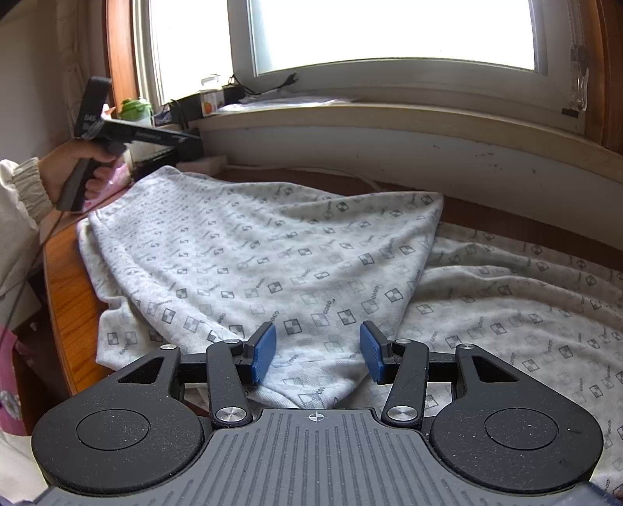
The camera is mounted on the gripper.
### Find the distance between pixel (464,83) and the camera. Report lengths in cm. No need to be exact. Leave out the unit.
29

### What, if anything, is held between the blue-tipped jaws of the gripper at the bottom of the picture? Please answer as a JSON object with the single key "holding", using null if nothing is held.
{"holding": null}

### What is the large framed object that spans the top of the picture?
It is a window with bright light coming through it.

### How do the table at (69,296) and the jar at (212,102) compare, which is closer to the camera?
table

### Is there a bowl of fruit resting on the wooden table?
No, there is not.

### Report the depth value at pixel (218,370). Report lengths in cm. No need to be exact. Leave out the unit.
7

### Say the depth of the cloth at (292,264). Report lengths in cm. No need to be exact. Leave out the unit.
18

